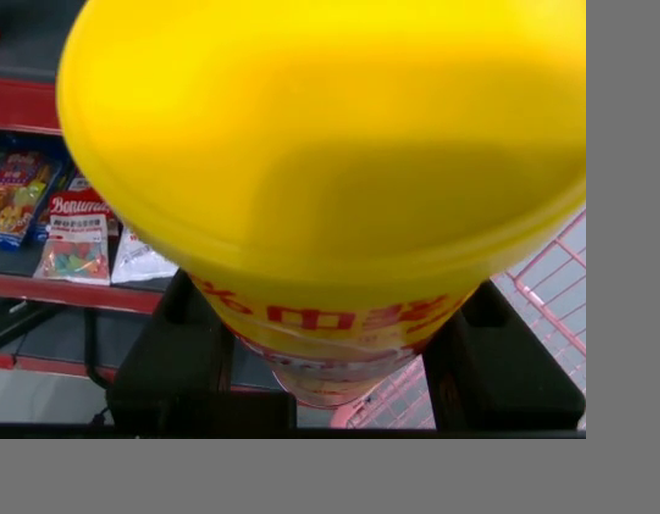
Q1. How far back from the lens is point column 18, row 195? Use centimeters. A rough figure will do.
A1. around 72 cm

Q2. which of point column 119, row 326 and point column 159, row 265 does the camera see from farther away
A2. point column 119, row 326

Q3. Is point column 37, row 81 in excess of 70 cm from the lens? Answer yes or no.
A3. no

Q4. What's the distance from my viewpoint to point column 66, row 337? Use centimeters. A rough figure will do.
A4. around 102 cm

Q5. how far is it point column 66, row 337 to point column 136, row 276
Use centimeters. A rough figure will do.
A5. around 52 cm

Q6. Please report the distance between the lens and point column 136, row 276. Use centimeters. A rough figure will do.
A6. around 66 cm

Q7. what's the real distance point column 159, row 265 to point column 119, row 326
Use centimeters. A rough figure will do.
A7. around 48 cm

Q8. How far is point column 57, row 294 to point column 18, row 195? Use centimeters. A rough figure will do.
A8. around 20 cm

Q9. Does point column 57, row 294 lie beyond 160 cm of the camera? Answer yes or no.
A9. no

